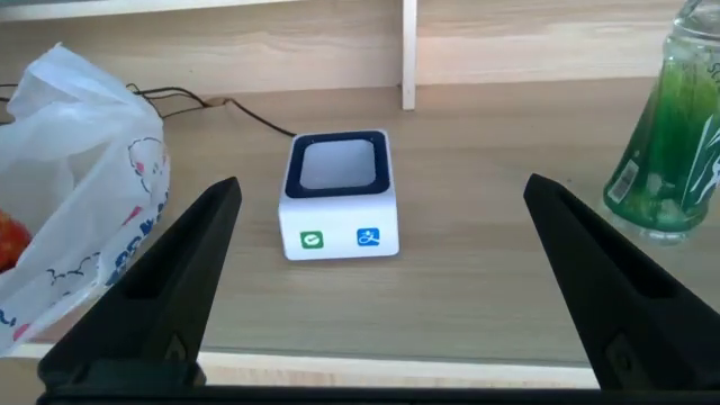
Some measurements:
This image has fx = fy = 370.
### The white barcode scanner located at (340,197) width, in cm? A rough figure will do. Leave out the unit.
9

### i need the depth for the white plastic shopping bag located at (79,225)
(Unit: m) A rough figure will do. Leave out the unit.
0.29

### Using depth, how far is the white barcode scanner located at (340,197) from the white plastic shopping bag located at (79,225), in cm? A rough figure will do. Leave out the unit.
21

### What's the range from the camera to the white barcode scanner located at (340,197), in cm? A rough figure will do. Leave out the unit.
29

